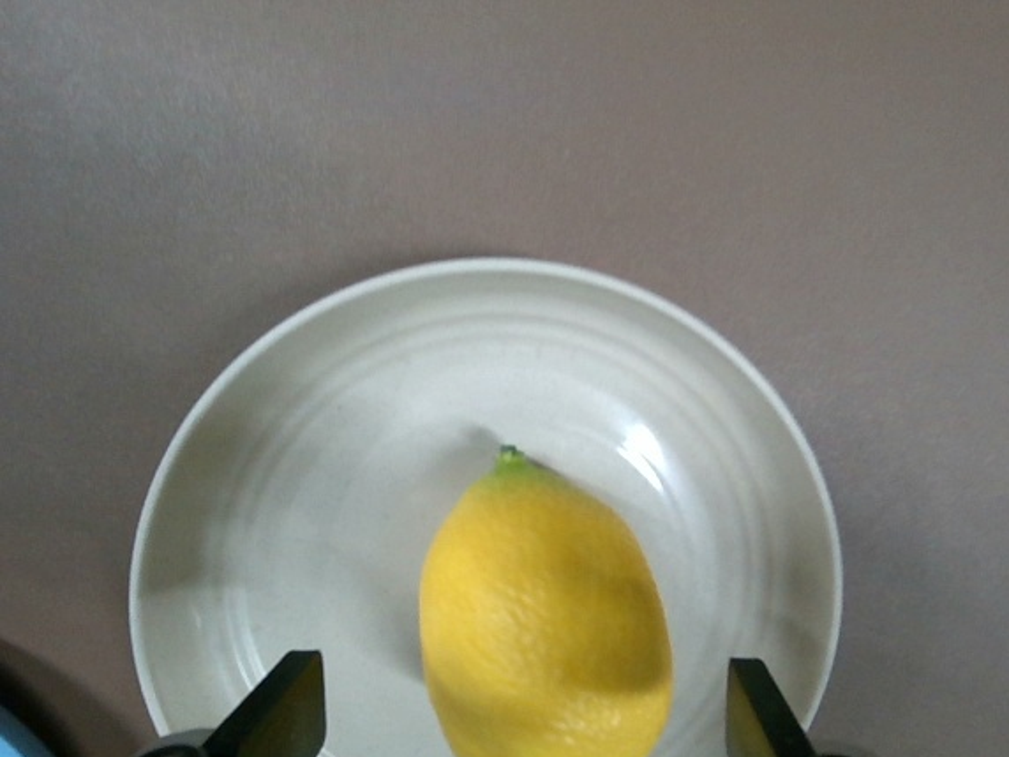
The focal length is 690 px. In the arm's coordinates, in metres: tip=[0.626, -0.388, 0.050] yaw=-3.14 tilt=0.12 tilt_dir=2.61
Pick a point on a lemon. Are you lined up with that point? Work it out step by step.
Lemon: pixel (544, 644)
Where the gripper would land: (527, 689)
Error right in the image ≈ 0.004 m
Error up in the image ≈ 0.016 m
Image right, in the arm's axes = (cos(yaw), sin(yaw)) = (cos(-3.14), sin(-3.14)) = (-1.000, -0.002)
Image up, in the arm's axes = (-sin(yaw), cos(yaw)) = (0.002, -1.000)
Move = error right × image right + error up × image up = 0.004 × (-1.000, -0.002) + 0.016 × (0.002, -1.000) = (-0.004, -0.016) m
Goal = tip + move = (0.626, -0.388) + (-0.004, -0.016) = (0.622, -0.404) m
Distance to move = √((-0.004)² + (-0.016)²) = 0.016 m
Lined up (within 0.02 m)? 0.016 < 0.02, so yes
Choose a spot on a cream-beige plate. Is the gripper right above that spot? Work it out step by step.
Cream-beige plate: pixel (318, 477)
Where the gripper would land: (527, 689)
Error right in the image ≈ -0.057 m
Error up in the image ≈ 0.045 m
Image right, in the arm's axes = (cos(yaw), sin(yaw)) = (cos(-3.14), sin(-3.14)) = (-1.000, -0.002)
Image up, in the arm's axes = (-sin(yaw), cos(yaw)) = (0.002, -1.000)
Move = error right × image right + error up × image up = -0.057 × (-1.000, -0.002) + 0.045 × (0.002, -1.000) = (0.057, -0.045) m
Goal = tip + move = (0.626, -0.388) + (0.057, -0.045) = (0.683, -0.433) m
Distance to move = √(0.057² + (-0.045)²) = 0.073 m
Lined up (within 0.02 m)? 0.073 ≥ 0.02, so no
